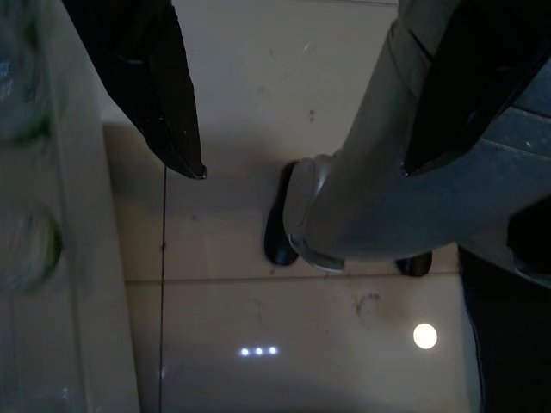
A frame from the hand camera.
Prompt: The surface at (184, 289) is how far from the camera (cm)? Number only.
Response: 58.1

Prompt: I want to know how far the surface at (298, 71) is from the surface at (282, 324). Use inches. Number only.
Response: 17.4

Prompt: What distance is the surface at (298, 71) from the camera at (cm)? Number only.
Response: 61.6

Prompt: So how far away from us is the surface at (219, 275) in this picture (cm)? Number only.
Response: 60.0

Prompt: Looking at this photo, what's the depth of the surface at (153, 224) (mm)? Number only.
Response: 579

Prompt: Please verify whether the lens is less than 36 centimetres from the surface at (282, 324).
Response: No

